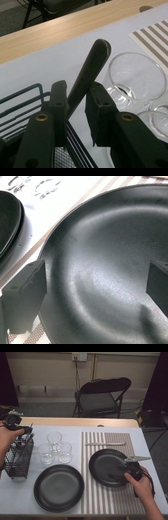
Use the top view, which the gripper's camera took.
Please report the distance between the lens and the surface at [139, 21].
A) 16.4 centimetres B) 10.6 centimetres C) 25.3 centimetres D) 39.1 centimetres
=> D
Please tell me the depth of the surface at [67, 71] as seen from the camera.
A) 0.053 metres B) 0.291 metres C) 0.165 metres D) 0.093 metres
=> B
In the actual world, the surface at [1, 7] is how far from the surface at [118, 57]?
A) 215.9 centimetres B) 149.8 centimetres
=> B
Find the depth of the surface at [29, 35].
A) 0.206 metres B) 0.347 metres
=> B
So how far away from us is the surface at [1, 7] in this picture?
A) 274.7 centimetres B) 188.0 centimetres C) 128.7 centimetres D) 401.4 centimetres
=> C
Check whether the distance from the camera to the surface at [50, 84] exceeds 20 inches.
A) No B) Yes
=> A
